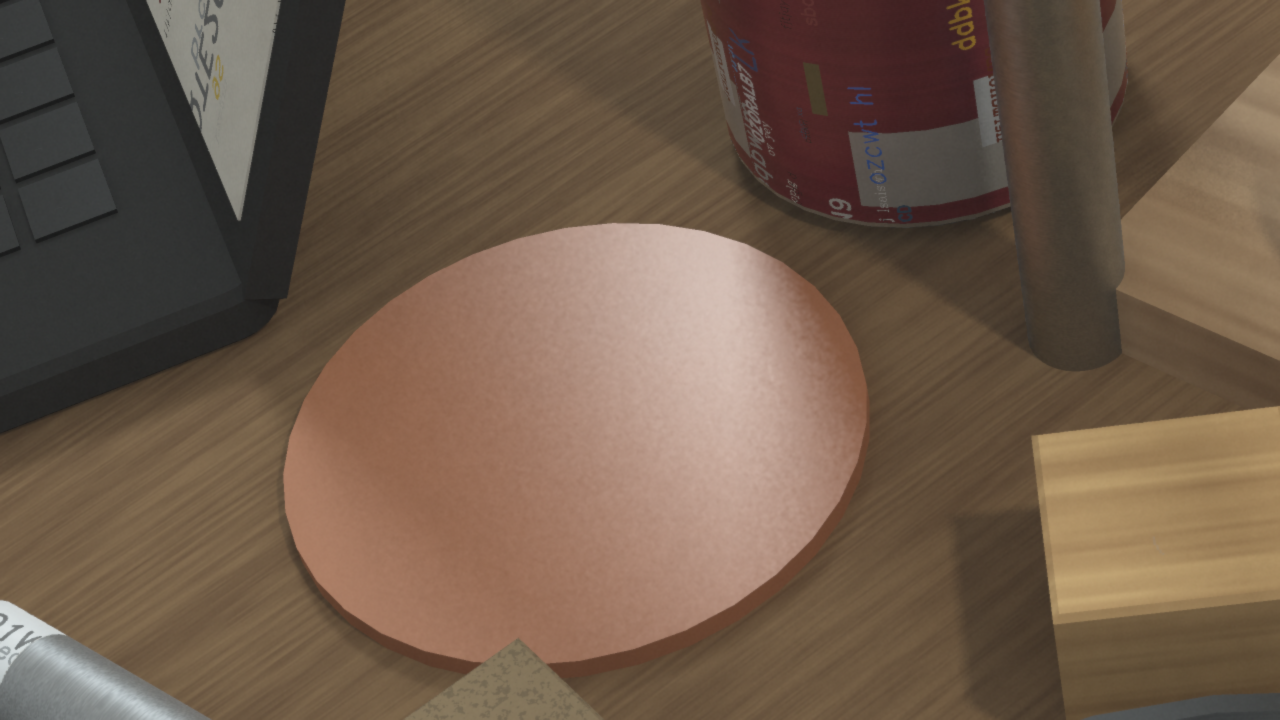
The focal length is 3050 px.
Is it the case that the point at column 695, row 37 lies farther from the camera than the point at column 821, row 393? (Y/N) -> Y
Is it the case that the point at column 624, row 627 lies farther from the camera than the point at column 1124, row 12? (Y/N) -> N
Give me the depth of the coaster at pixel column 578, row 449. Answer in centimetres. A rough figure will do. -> 51 cm
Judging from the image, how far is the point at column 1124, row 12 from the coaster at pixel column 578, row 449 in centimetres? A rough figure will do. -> 14 cm
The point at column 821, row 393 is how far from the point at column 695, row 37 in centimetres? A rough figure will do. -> 10 cm
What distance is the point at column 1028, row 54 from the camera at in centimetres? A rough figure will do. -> 46 cm
